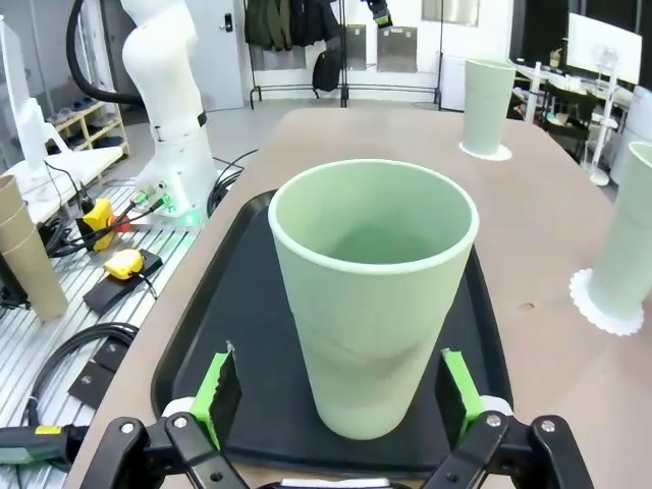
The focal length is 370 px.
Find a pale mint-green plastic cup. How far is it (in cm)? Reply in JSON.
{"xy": [374, 234], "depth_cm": 20.3}
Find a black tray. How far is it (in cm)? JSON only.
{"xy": [238, 306], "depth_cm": 32.6}
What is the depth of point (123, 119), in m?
4.041
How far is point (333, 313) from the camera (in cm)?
13.8
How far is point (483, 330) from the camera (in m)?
0.285
